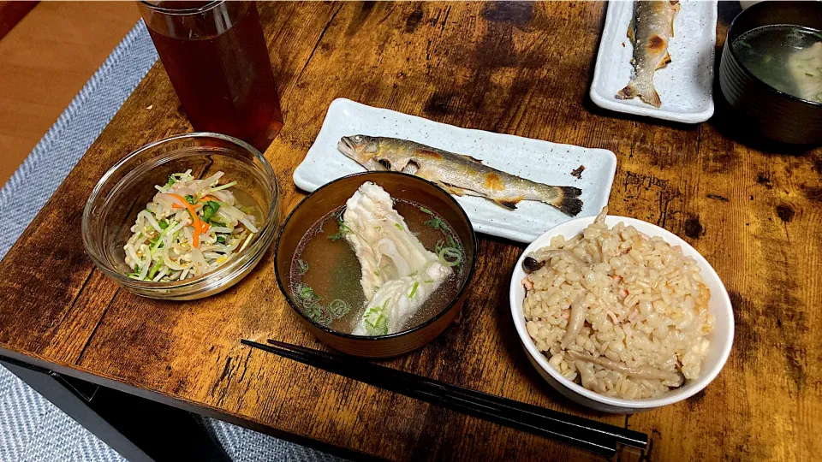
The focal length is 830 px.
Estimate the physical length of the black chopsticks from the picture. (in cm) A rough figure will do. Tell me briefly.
It measures roughly 22 centimetres.
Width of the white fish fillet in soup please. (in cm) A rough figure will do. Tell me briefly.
Something like 4 centimetres.
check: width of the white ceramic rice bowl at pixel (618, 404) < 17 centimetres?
yes
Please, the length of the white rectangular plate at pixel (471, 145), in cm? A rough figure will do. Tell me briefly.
Roughly 20 centimetres.
